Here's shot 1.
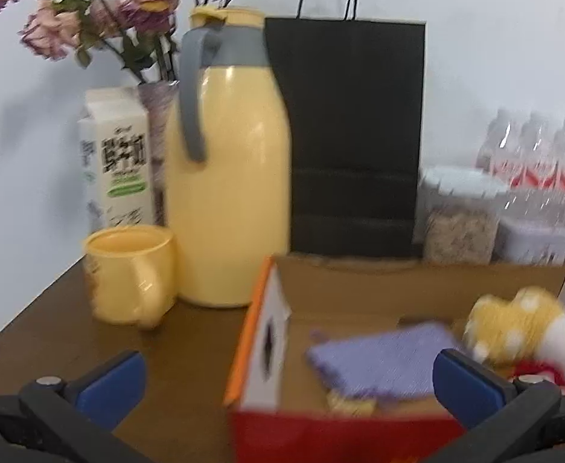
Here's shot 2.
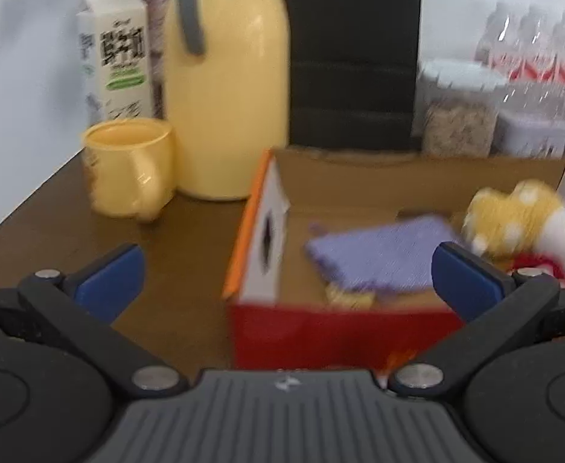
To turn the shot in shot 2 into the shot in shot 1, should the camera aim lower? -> No.
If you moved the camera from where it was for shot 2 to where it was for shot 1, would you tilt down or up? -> Up.
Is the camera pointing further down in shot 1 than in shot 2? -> No.
